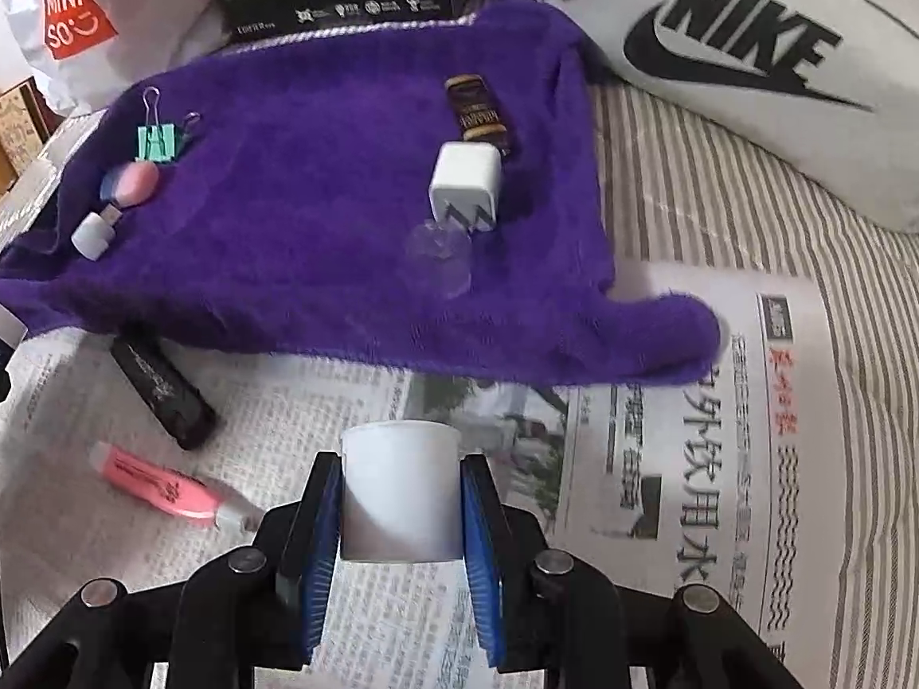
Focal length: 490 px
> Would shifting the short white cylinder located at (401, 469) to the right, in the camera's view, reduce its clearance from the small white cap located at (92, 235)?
no
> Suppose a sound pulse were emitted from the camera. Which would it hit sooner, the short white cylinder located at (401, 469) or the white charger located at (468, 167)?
the short white cylinder
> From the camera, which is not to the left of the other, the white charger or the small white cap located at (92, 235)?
the white charger
